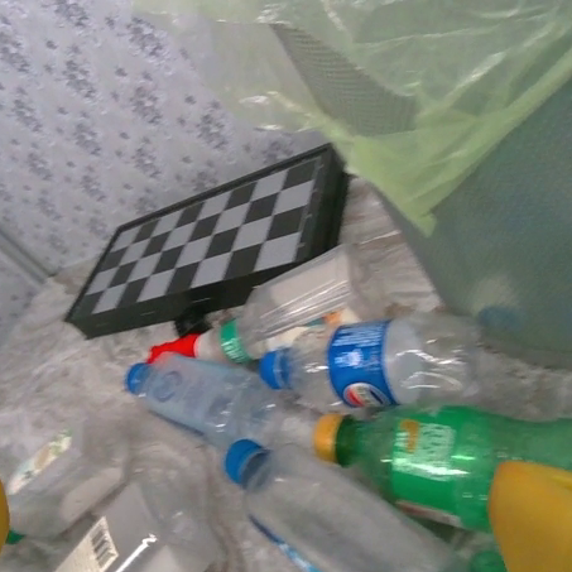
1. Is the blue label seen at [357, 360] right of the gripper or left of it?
right
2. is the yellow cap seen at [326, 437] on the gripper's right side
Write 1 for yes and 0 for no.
1
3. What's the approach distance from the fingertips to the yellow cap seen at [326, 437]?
0.164 m
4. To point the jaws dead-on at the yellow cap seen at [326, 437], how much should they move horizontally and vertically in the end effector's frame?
0.050 m right / 0.128 m down
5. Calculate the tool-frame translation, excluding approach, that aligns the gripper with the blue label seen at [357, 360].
0.071 m right / 0.091 m down
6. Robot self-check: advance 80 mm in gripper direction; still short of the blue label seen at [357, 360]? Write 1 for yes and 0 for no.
1
